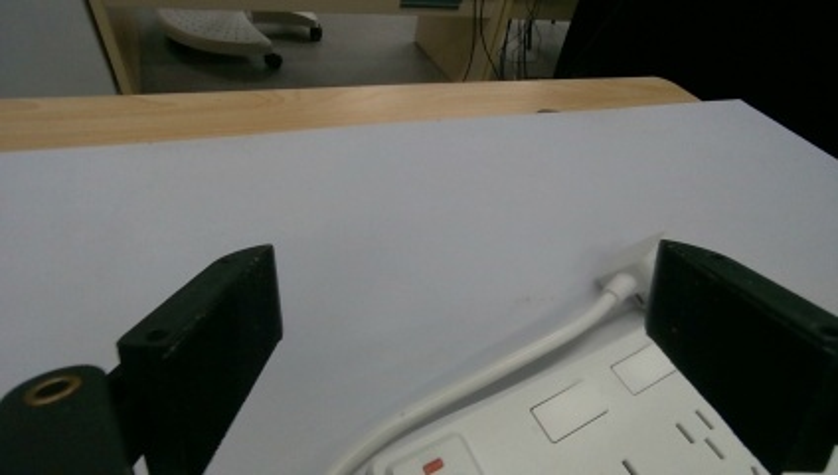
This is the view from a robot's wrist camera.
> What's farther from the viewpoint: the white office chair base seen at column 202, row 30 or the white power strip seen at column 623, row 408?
The white office chair base
